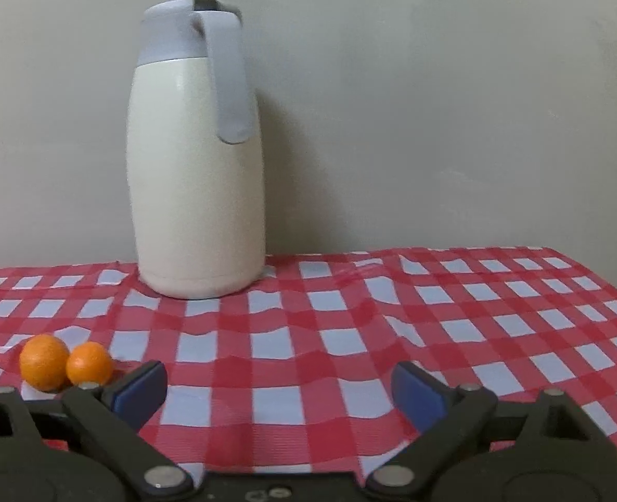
Question: Camera-to-thermos jug at <197, 159> range? Answer in a sentence.
Answer: In camera coordinates, the thermos jug at <197, 159> has a depth of 11.5 in.

Question: What's farther from the viewpoint: the table at <446, 304> or the wall at <446, 103>? Answer in a sentence.
Answer: As for the table at <446, 304> and the wall at <446, 103>, the farther away is the wall.

Question: Tell me the distance from the viewpoint to the spot at <23, 100>. Tell me briefly.
Answer: The spot at <23, 100> is at a depth of 14.1 in.

Question: How far off is the spot at <402, 234> from whoever took this picture? Tell me briefly.
Answer: The spot at <402, 234> sits 19.1 in from the camera.

Question: From the camera, how far is the spot at <16, 276>? Tell me briefly.
Answer: The spot at <16, 276> sits 14.2 in from the camera.

Question: How far from the camera would you say the spot at <383, 242> is? Answer in a sentence.
Answer: Judging by eye, the spot at <383, 242> is 19.1 in from the camera.

Question: Where along the depth axis is the spot at <521, 409>, counting from the camera? Answer in a sentence.
Answer: The distance from the camera to the spot at <521, 409> is 3.2 in.

Question: Distance of the spot at <113, 203> from the lens? Use a full sentence.
Answer: The distance between the camera and the spot at <113, 203> comes out to 16.7 in.

